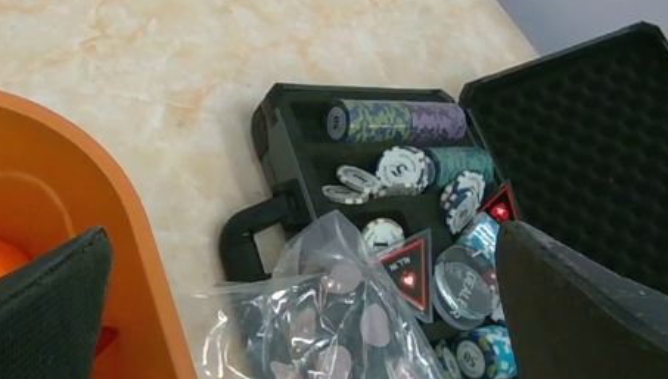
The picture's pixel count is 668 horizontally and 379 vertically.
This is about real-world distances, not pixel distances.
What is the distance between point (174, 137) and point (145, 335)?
0.871 ft

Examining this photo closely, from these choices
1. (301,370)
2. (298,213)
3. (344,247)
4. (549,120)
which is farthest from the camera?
(549,120)

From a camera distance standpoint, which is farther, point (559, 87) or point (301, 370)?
point (559, 87)

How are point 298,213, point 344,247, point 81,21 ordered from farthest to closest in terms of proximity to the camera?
1. point 81,21
2. point 298,213
3. point 344,247

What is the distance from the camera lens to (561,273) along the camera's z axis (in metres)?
0.12

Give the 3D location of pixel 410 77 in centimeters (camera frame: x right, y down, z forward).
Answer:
(8.3, -12.3, 69.5)

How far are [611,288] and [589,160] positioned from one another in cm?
53.6

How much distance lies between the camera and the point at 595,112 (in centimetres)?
62.6

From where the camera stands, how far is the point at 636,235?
566mm

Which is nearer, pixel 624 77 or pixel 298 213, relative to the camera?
pixel 298 213

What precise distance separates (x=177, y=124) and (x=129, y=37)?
0.301 ft

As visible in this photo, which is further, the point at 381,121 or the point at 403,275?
the point at 381,121

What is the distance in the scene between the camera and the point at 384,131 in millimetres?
545

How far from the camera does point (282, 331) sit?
13.87 inches

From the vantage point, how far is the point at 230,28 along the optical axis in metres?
0.59

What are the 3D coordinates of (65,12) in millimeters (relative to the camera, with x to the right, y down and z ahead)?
(-221, -145, 506)

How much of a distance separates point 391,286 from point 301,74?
0.938 feet

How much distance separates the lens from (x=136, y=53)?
522 mm

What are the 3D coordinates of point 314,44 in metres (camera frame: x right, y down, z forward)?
(-0.020, -0.147, 0.641)

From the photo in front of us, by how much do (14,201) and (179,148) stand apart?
0.20 m

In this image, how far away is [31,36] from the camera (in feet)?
1.57

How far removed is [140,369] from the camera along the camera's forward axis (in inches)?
10.46

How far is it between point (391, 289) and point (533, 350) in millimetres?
263
